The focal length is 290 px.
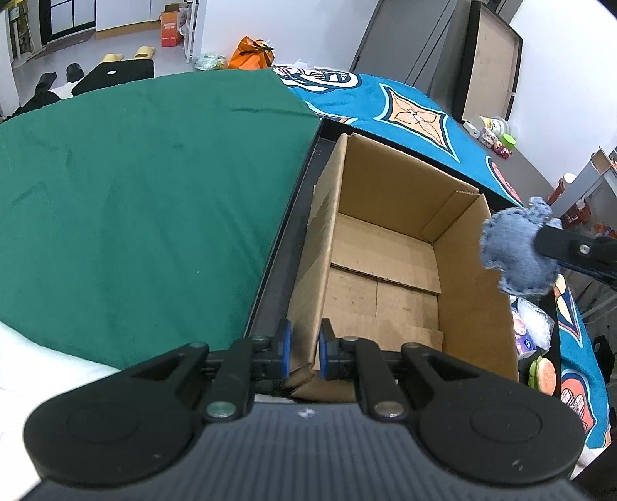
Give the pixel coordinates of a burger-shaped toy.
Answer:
(542, 372)

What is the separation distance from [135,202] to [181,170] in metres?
0.063

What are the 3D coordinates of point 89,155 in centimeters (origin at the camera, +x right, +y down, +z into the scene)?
(-26.3, -12.3, 26.1)

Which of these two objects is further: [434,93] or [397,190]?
[434,93]

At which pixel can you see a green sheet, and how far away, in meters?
(134, 192), 0.251 meters

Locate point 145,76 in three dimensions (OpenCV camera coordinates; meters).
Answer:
(-0.561, -0.631, 0.746)

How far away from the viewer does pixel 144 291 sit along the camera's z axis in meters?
0.206

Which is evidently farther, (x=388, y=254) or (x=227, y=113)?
(x=227, y=113)

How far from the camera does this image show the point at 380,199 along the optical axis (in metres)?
0.258

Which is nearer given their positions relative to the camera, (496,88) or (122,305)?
(122,305)

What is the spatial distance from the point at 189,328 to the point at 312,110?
1.170ft

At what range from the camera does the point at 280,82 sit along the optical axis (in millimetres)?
428

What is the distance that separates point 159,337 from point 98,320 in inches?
2.22

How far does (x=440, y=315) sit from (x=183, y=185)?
28.2 cm

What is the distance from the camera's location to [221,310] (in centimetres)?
21.5

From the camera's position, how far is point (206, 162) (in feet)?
0.962

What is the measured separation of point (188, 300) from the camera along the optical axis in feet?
0.696

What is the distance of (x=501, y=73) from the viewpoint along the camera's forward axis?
2.027ft

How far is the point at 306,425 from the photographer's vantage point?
0.178ft
